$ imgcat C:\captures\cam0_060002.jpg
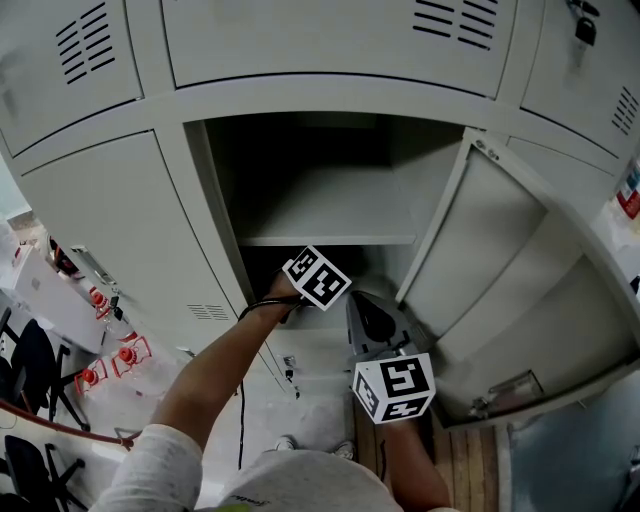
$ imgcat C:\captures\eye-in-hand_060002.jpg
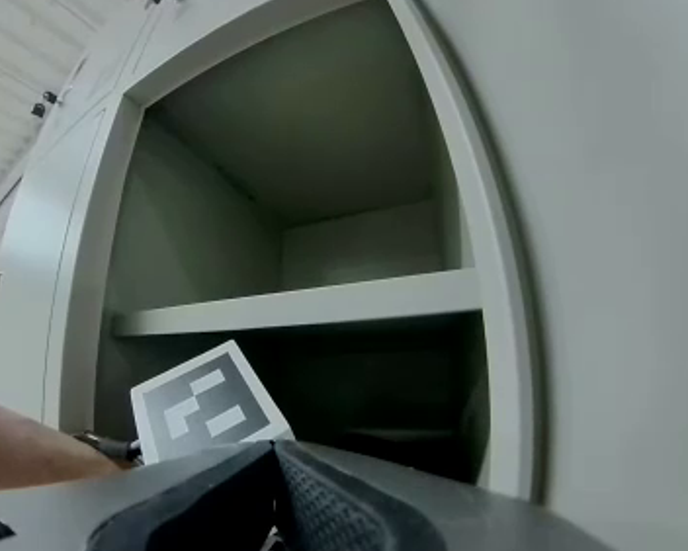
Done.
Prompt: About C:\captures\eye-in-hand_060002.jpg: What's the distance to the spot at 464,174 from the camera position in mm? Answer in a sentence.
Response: The scene depth at the spot at 464,174 is 102 mm.

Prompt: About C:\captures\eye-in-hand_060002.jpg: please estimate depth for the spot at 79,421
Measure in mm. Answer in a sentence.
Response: The scene depth at the spot at 79,421 is 139 mm.

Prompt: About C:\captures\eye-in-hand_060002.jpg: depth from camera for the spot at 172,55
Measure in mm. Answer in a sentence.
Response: The spot at 172,55 appears at a camera distance of 195 mm.

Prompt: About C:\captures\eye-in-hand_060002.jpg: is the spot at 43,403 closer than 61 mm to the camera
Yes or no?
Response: no

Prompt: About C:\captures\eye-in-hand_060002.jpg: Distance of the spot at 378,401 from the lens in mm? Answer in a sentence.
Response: Along the camera's viewing axis, the spot at 378,401 is 469 mm out.

